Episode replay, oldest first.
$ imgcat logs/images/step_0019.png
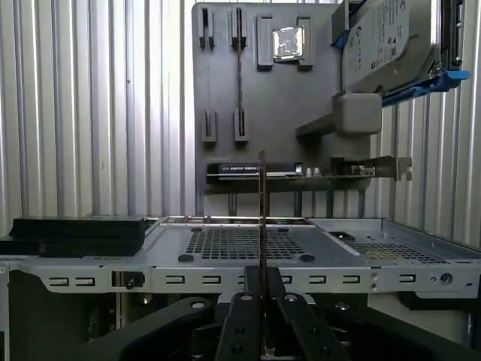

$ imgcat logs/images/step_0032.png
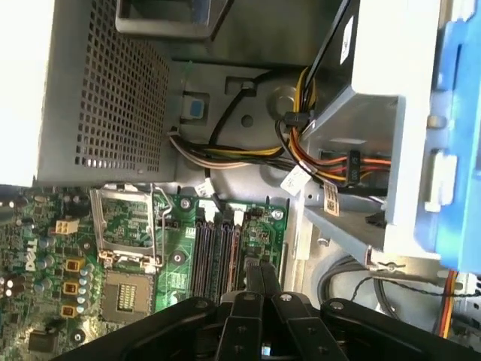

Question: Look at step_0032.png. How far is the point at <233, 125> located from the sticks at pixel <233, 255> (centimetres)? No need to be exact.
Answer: 10 centimetres.

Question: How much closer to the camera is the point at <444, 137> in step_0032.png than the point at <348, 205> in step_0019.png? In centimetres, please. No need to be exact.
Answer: 28 centimetres.

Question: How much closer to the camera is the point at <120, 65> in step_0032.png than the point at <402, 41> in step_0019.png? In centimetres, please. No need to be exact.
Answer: 9 centimetres.

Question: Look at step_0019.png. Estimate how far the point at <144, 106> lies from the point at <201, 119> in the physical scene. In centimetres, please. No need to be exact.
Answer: 7 centimetres.

